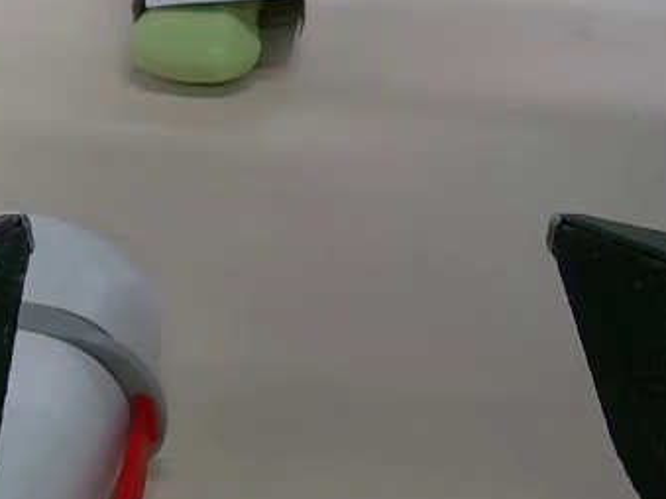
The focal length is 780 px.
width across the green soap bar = 1.2 in
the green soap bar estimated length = 1.8 in
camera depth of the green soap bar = 11.0 in
